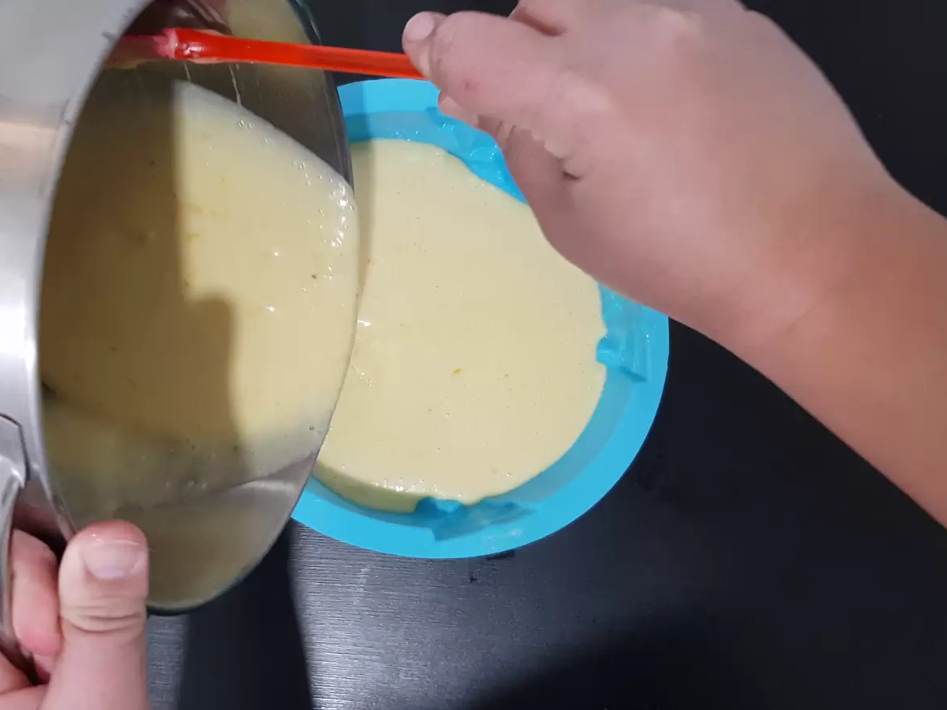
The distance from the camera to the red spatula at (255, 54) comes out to 362 millimetres.
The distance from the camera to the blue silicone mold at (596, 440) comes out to 515 millimetres.
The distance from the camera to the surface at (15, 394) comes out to 255 millimetres.
